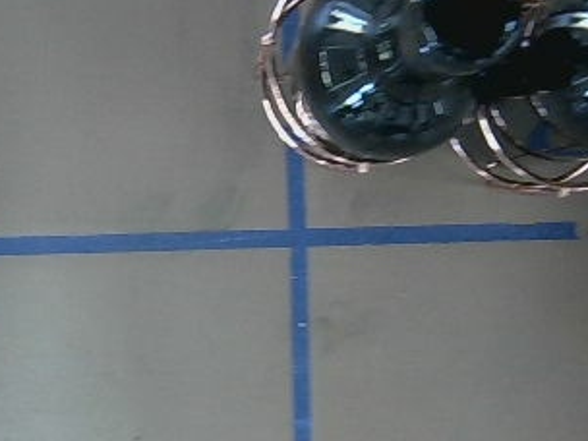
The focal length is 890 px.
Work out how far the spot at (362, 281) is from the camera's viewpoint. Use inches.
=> About 19.5 in
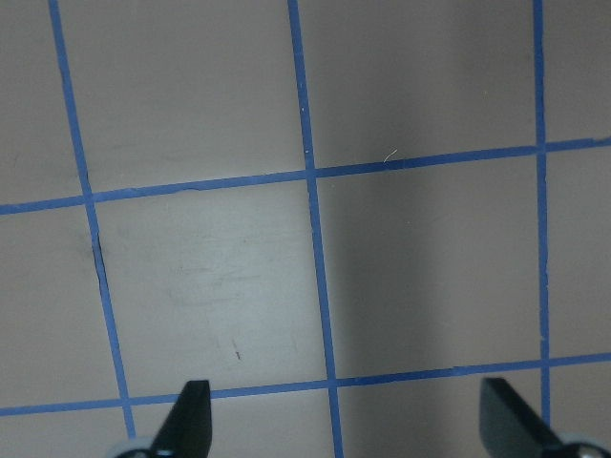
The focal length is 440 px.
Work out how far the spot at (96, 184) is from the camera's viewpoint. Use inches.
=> About 18.7 in
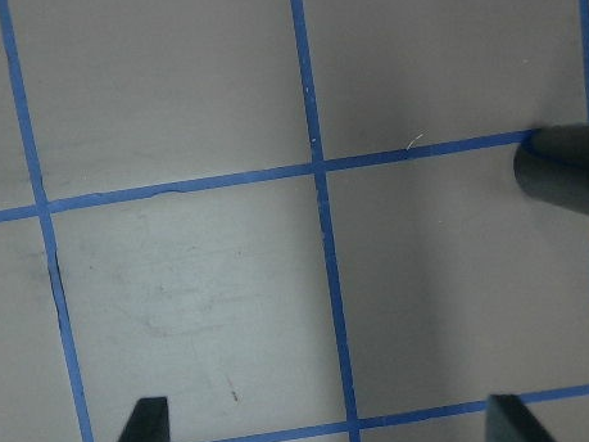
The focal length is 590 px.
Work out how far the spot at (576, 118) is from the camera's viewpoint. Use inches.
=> About 20.4 in
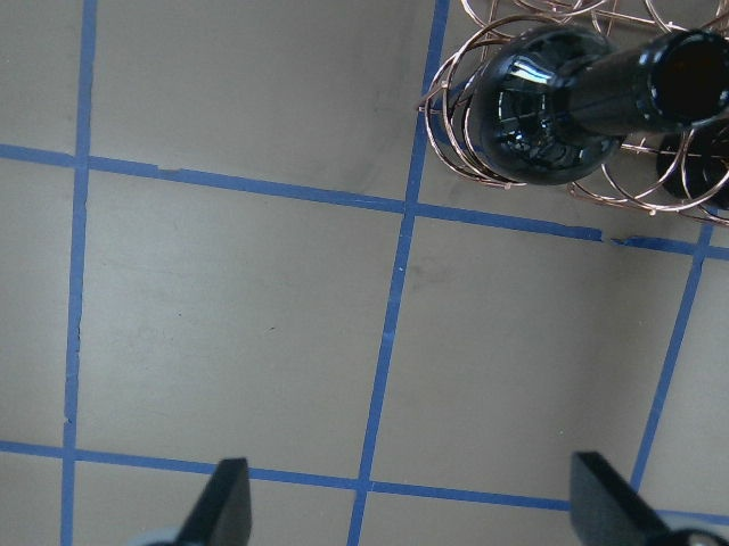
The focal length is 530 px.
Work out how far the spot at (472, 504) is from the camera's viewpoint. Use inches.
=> About 18.1 in
